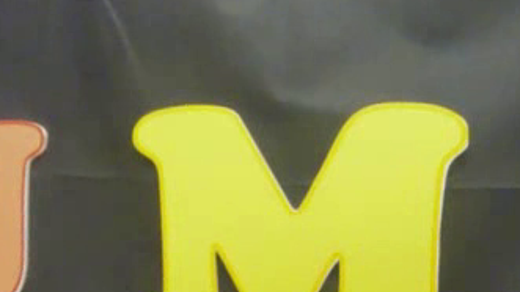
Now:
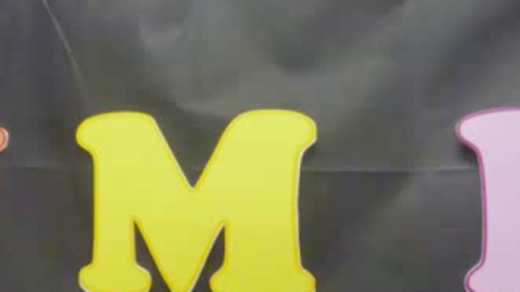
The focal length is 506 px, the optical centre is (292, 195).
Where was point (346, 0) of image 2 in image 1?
out of view
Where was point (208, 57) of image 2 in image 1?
[309, 26]
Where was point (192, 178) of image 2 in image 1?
[294, 195]
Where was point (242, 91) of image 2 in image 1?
[359, 75]
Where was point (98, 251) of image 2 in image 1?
[169, 286]
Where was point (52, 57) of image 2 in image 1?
[97, 32]
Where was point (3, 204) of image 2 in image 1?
[47, 223]
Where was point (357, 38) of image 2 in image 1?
[514, 1]
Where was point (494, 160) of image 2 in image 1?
out of view
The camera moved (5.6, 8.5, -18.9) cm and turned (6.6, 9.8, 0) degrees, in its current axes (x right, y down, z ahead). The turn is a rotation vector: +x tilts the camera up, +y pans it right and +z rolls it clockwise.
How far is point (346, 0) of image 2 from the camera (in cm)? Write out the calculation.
In image 1: out of view, so can't triangulate
Depth ≈ 70.9 cm
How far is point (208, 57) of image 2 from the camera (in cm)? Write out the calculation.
In image 1: (309, 26)
Lens distortion: too large to triangulate
Depth ≈ 70.5 cm
